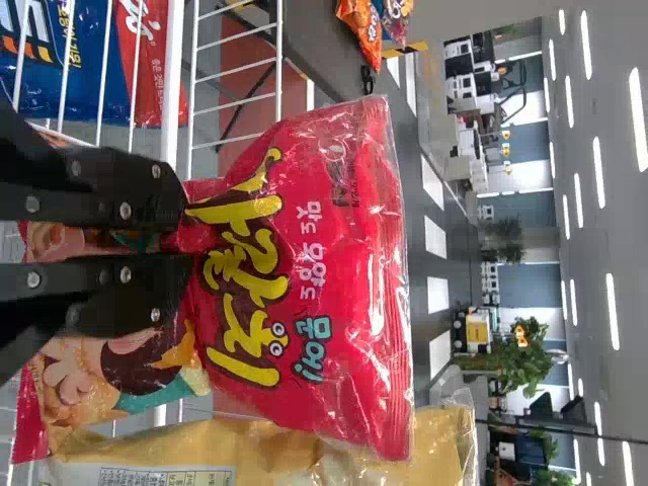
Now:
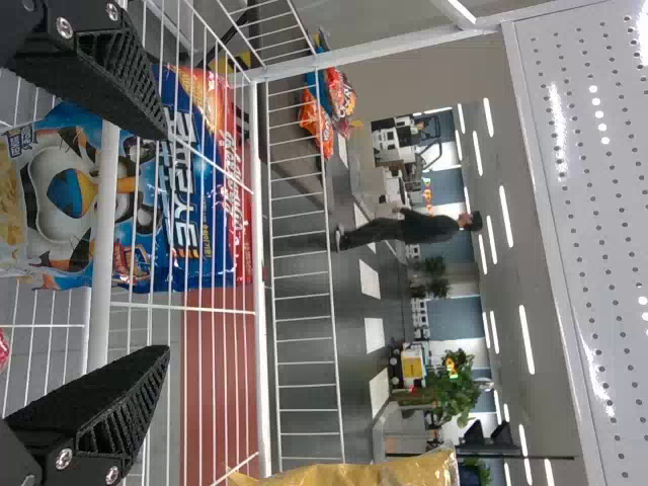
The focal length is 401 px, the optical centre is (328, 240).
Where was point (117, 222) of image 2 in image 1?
out of view
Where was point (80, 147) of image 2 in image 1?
out of view
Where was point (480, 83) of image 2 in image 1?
out of view
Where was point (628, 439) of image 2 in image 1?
out of view
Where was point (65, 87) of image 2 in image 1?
moved
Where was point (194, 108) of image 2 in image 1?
out of view
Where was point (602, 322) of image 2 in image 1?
out of view
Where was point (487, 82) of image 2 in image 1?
out of view
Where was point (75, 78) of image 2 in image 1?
moved
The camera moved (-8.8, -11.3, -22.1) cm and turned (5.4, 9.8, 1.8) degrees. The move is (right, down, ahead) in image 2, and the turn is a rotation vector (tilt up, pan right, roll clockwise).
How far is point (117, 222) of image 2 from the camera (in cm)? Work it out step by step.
Match in image 1: out of view, so can't triangulate
Estimated depth ≈ 43.8 cm
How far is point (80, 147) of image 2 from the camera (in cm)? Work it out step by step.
Match in image 1: out of view, so can't triangulate
Estimated depth ≈ 44.3 cm
